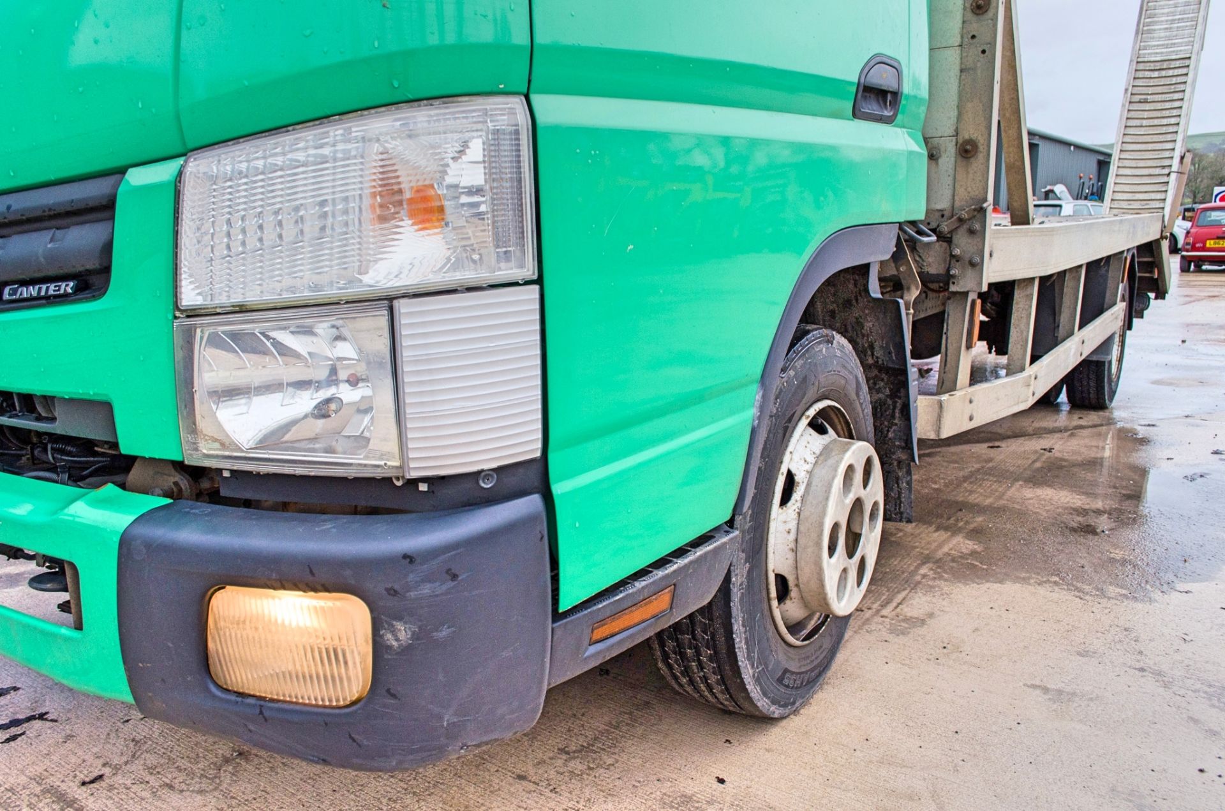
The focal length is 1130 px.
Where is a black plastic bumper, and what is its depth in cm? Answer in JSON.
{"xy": [413, 603], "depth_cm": 124.4}
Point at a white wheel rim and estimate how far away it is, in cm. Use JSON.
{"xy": [824, 523], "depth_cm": 187.6}
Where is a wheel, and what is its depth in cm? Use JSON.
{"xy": [790, 545], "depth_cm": 189.3}
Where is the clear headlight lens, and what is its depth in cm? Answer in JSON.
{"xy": [362, 207], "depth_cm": 125.1}
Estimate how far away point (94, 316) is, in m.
1.41
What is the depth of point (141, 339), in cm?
137.6
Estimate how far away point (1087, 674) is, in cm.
218.2
